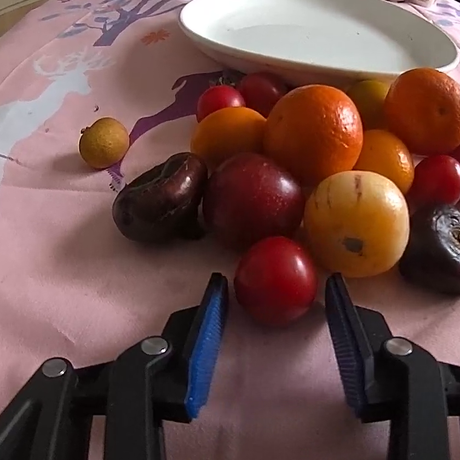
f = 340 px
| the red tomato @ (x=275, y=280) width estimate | 3 centimetres. |
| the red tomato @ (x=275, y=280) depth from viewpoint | 11 centimetres. |
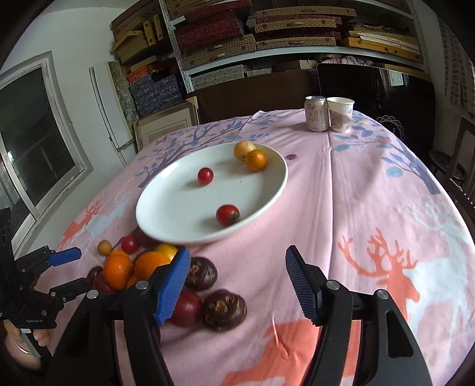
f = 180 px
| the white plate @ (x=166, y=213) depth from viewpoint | 29 centimetres. |
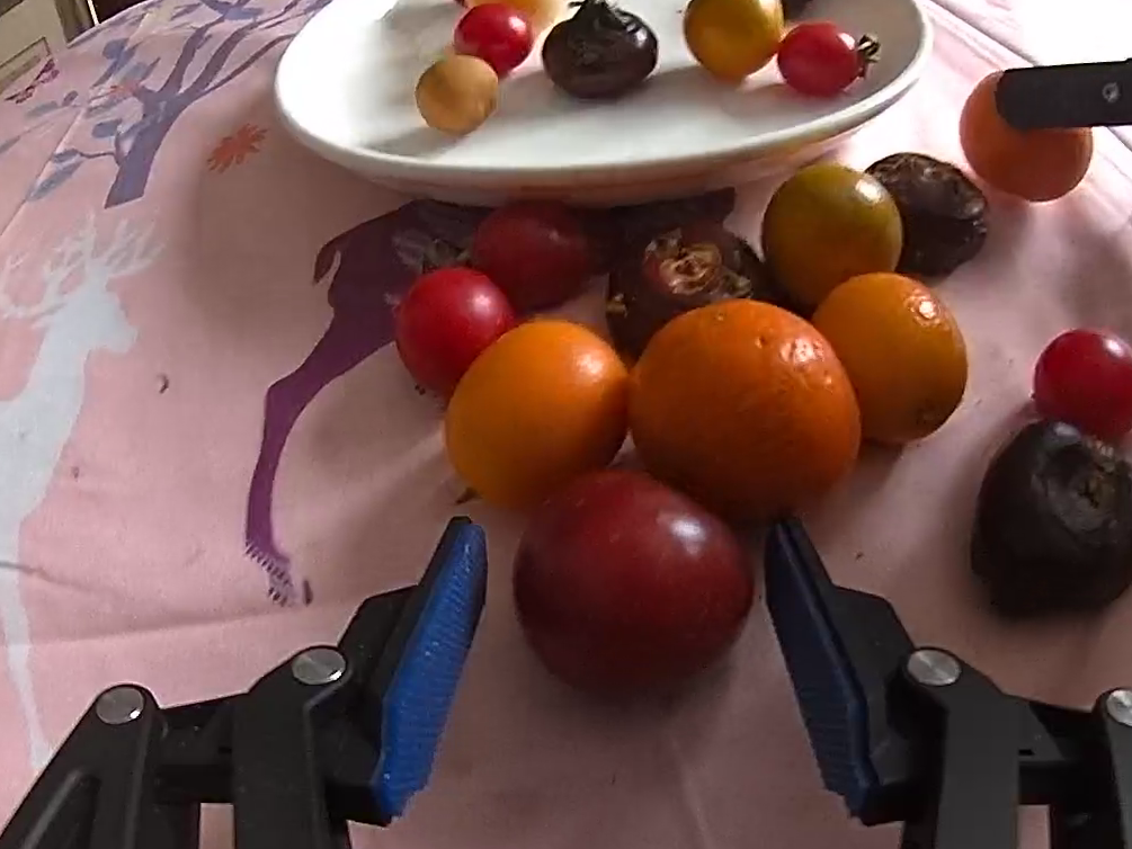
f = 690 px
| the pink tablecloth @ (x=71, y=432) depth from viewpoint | 17 centimetres. |
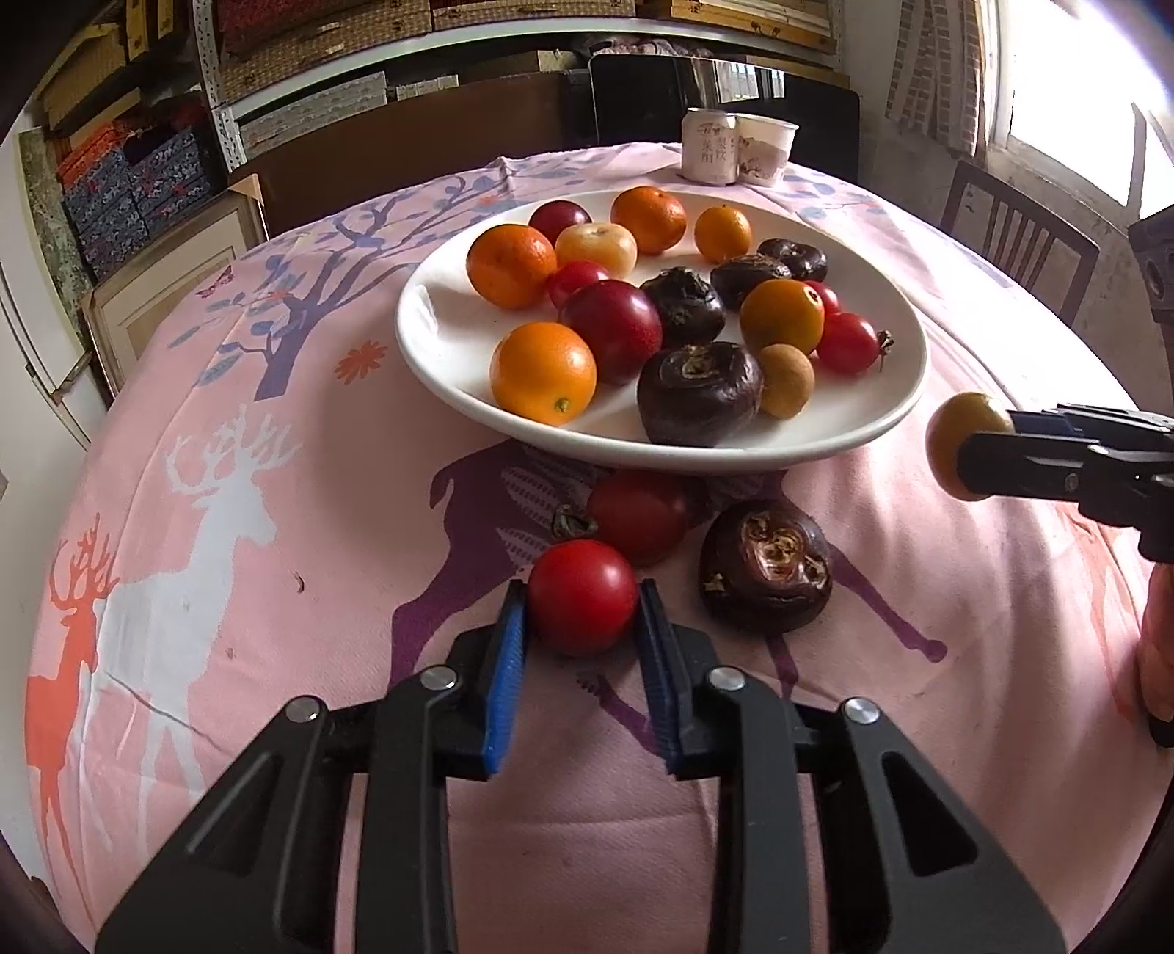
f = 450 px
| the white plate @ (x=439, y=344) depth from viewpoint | 19 centimetres. |
